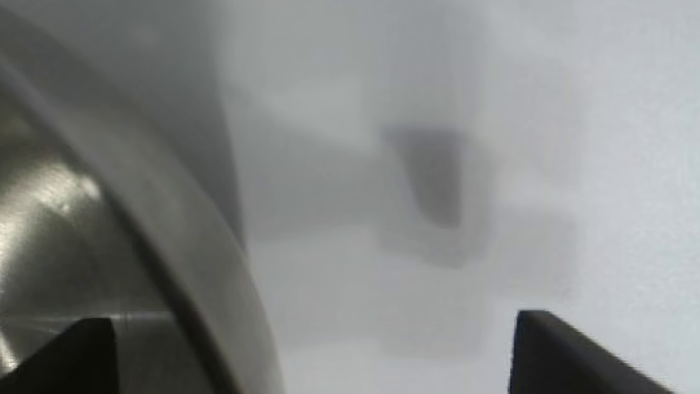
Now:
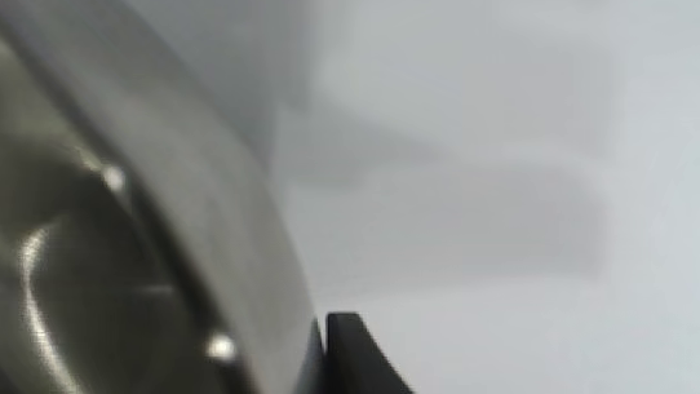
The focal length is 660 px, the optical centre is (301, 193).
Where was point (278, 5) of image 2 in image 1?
out of view
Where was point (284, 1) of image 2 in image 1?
out of view
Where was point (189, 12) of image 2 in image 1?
out of view
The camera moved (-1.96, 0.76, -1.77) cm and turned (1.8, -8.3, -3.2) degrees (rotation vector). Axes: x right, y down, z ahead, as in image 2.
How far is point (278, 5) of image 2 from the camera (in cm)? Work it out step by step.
In image 1: out of view, so can't triangulate
Depth: about 20.3 cm
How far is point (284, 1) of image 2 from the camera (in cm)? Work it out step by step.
In image 1: out of view, so can't triangulate
Depth: about 20.2 cm
